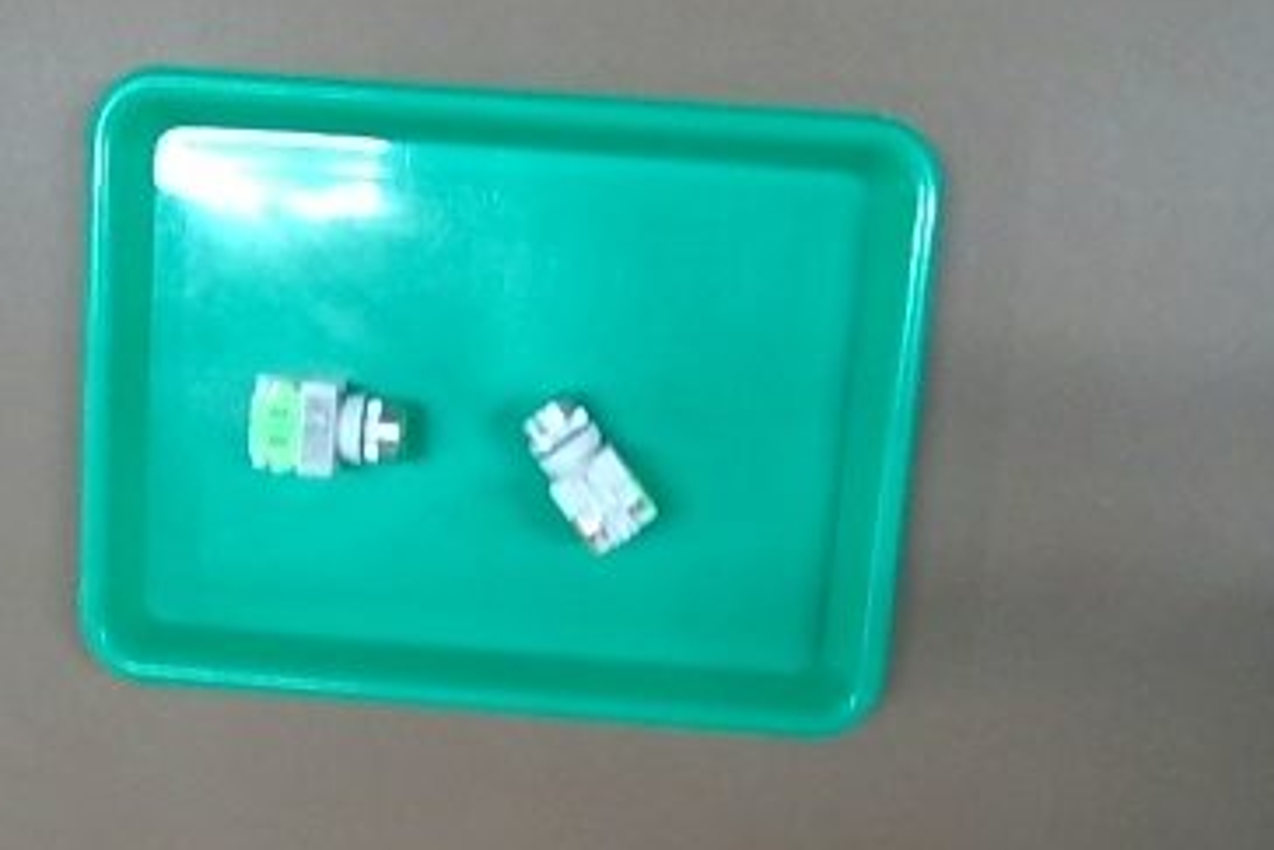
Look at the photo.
I'd like to know the width of the green tray. The estimated width of the green tray is 33.6 centimeters.
